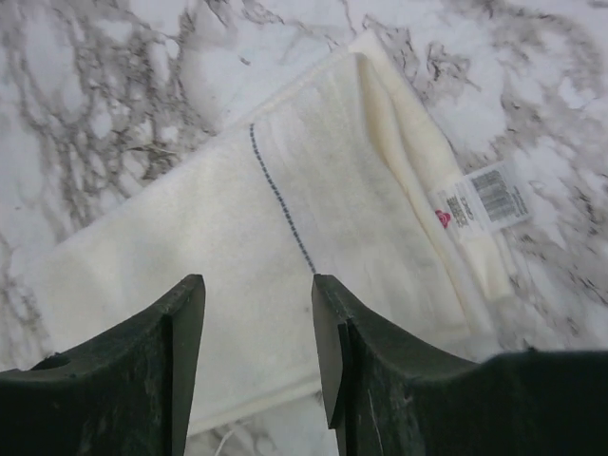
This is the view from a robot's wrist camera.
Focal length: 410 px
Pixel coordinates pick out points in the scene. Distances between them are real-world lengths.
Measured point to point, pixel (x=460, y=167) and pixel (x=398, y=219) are 0.040 meters apart.
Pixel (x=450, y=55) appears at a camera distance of 0.219 meters.
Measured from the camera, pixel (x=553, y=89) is 0.202 meters away.
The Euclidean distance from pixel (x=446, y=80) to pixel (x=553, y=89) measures 0.049 meters.
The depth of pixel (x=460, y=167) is 0.215 meters.
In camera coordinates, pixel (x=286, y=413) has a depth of 0.243 meters.
